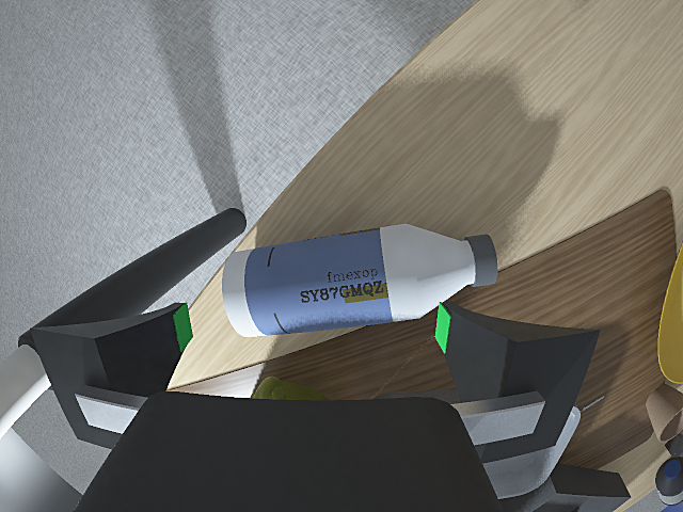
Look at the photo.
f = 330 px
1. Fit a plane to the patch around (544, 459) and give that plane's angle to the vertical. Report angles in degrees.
Approximately 0°.
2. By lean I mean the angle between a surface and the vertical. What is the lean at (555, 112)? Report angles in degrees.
Approximately 90°.
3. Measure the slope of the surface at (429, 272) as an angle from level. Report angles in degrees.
Approximately 31°.
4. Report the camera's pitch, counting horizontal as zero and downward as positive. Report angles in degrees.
Approximately 69°.
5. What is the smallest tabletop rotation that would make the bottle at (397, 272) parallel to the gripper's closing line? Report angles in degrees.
Approximately 11°.
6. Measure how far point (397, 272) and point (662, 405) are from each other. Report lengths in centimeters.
Approximately 36cm.
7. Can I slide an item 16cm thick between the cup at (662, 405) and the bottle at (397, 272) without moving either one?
Yes.
